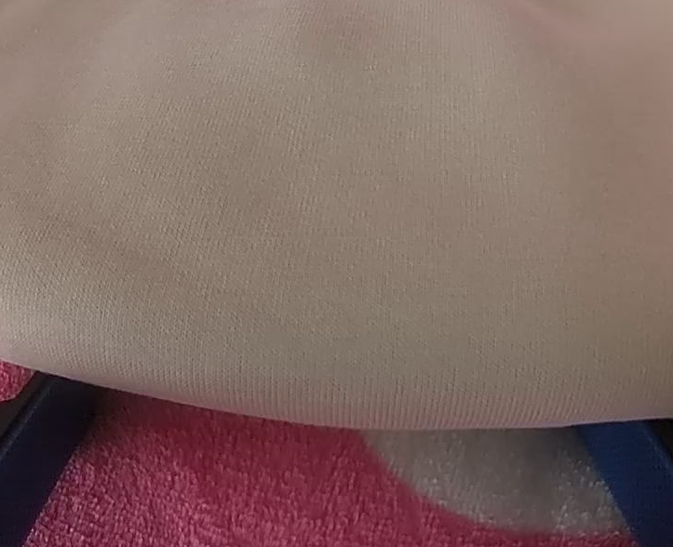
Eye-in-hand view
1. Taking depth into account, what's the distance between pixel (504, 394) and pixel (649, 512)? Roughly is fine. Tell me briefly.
About 3cm.
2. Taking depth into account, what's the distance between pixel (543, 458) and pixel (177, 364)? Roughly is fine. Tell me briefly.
About 8cm.
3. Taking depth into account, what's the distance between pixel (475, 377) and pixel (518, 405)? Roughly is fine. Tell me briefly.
About 1cm.
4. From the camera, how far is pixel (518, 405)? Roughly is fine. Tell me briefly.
Around 9cm.
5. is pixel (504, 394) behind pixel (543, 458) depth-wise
Nope.
